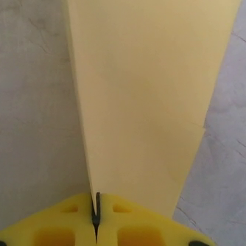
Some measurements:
<question>Need the left-right offset of the half-folded paper plane at [154, 34] wrt the fingertips.
A: left: 2.6 cm
B: right: 2.6 cm</question>
<answer>B: right: 2.6 cm</answer>
<question>Distance of the half-folded paper plane at [154, 34] from the lens?
A: 12.7 cm
B: 7.8 cm</question>
<answer>A: 12.7 cm</answer>
